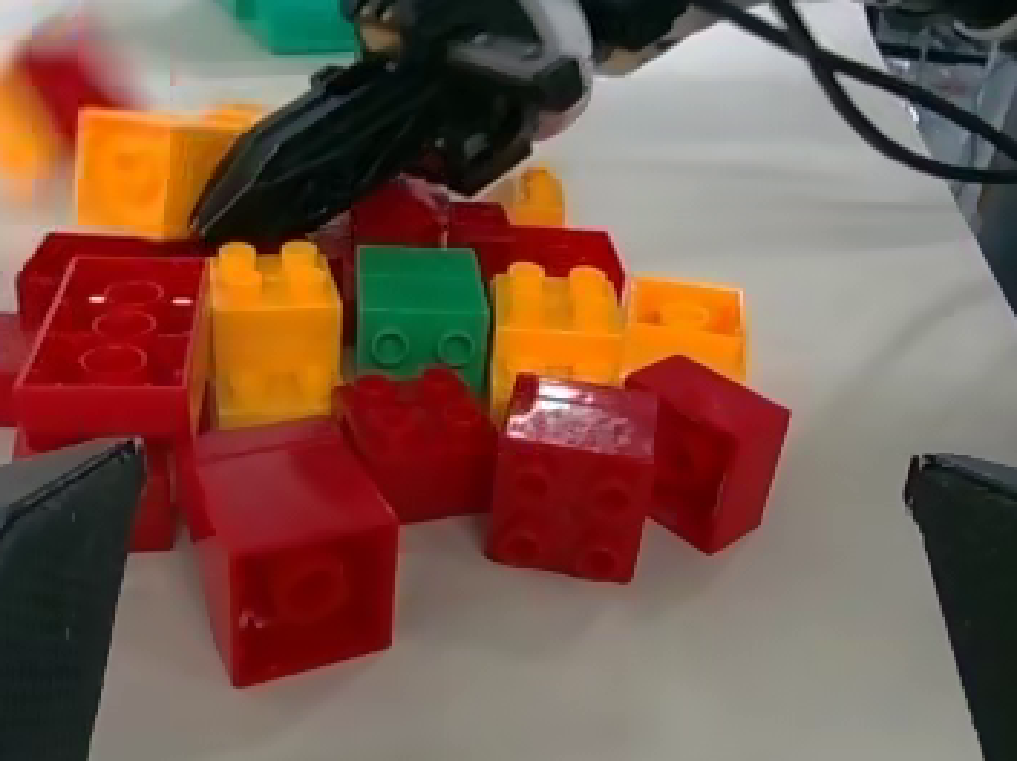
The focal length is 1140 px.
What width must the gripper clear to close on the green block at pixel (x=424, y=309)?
Roughly 2.9 centimetres
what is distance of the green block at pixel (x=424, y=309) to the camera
Roughly 24.9 centimetres
